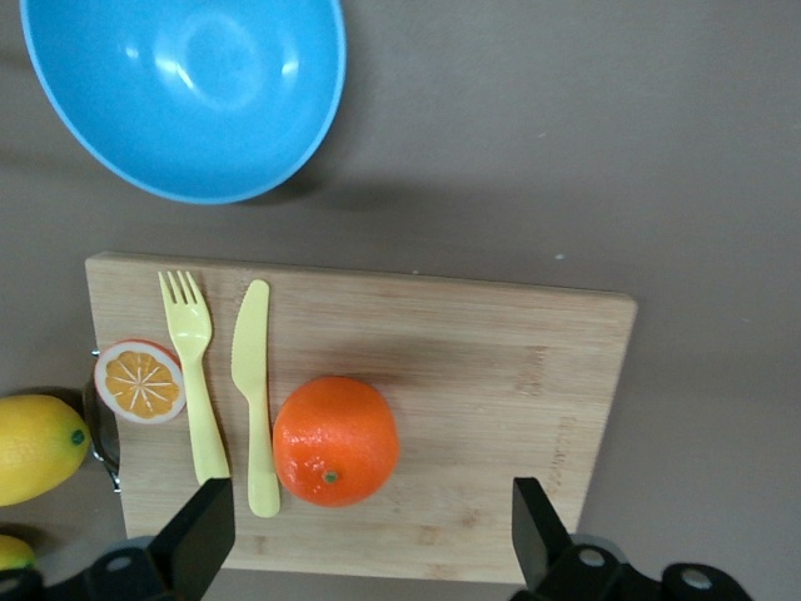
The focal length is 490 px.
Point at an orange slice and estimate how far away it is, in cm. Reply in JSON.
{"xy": [138, 374], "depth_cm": 30.2}
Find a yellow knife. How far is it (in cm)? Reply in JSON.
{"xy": [248, 353], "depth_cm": 30.0}
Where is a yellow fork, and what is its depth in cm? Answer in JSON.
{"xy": [184, 306], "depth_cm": 28.6}
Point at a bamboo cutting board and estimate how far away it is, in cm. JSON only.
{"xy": [496, 374], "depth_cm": 31.1}
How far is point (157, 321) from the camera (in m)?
0.293
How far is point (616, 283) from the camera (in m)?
0.304
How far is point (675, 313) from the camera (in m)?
0.312
